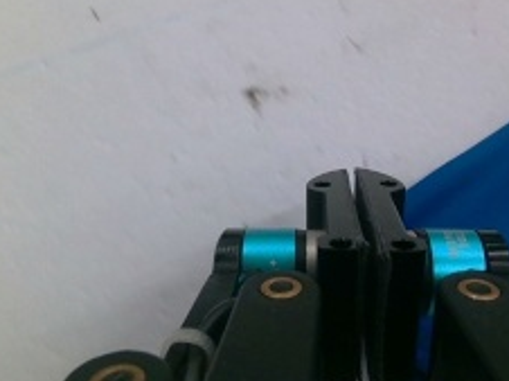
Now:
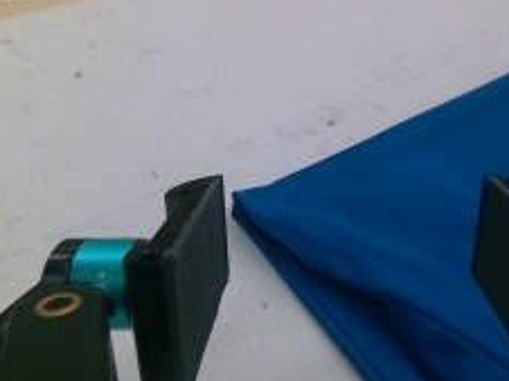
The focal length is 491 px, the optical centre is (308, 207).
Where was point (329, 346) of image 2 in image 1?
hidden
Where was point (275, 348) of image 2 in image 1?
hidden
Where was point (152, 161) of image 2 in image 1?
out of view
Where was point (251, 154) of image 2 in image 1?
[241, 1]
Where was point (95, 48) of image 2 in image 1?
out of view
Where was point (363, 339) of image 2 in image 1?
hidden
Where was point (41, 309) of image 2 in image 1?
on the gripper
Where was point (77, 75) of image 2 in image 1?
out of view
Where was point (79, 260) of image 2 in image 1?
on the gripper
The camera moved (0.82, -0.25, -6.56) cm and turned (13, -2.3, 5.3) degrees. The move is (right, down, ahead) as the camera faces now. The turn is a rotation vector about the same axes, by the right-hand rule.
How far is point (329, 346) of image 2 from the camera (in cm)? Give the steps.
Match in image 1: hidden, so can't triangulate
Estimated depth: about 17.6 cm
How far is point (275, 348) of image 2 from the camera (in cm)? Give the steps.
Match in image 1: hidden, so can't triangulate
Estimated depth: about 17.4 cm
